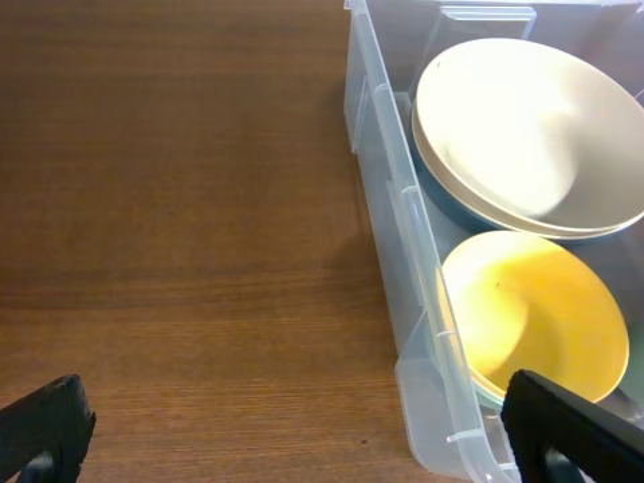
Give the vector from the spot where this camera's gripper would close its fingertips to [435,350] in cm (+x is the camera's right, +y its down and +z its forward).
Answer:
(5.7, 1.6, 10.7)

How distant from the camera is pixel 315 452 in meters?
0.29

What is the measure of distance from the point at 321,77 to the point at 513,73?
0.19 m

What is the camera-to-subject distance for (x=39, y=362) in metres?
0.30

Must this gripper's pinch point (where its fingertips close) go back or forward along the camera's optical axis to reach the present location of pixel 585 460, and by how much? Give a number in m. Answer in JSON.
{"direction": "back", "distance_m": 0.022}

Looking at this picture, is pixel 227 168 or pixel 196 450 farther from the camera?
pixel 227 168

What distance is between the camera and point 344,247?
37.4cm

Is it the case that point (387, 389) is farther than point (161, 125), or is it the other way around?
point (161, 125)

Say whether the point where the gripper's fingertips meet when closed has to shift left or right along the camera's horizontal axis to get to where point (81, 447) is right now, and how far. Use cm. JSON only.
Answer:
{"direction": "left", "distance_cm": 4.6}

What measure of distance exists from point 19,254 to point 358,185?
0.29 meters

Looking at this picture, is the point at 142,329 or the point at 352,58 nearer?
the point at 142,329

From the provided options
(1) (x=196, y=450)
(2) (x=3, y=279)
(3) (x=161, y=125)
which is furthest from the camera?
(3) (x=161, y=125)

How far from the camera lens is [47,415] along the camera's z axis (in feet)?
0.25

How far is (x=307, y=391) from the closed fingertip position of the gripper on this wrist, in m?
0.23

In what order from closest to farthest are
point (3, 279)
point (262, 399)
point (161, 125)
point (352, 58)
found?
point (262, 399) < point (3, 279) < point (352, 58) < point (161, 125)

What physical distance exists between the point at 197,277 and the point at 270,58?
27.8cm

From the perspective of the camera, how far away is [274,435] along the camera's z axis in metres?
0.29

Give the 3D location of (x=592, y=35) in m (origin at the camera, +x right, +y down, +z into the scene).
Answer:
(0.258, -0.197, 0.426)

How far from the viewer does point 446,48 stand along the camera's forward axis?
421mm

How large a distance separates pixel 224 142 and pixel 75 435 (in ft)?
1.18

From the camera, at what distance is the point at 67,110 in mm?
419

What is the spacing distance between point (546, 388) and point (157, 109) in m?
0.44

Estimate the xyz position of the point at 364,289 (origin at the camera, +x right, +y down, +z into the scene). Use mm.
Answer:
(34, 39, 356)

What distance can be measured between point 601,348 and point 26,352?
395 mm

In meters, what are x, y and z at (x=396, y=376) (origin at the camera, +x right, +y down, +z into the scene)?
(0.054, 0.099, 0.323)

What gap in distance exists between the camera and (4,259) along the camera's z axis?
1.099 feet

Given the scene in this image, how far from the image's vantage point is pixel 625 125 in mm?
385
